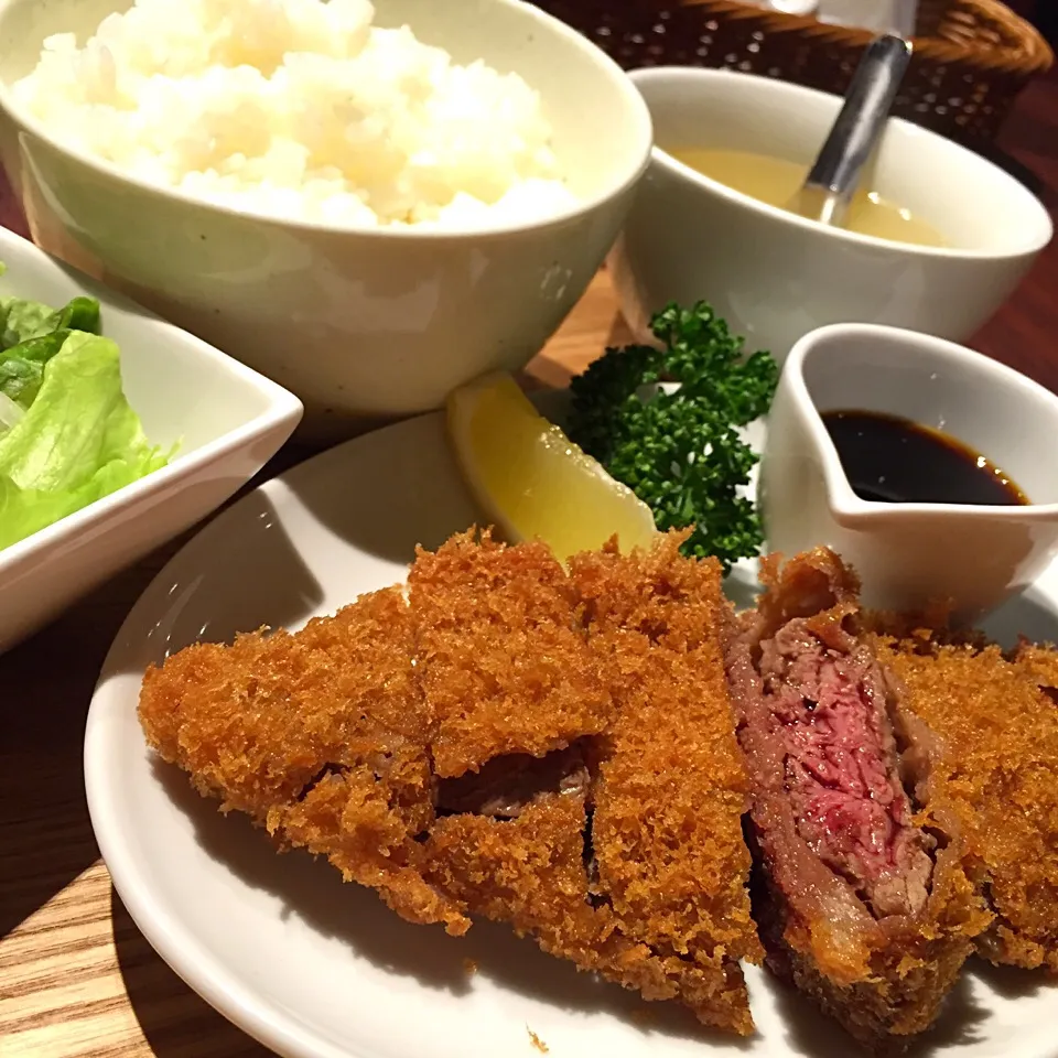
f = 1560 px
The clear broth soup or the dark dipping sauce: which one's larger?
clear broth soup
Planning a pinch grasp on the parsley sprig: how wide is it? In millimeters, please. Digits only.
42
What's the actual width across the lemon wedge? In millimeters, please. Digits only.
24
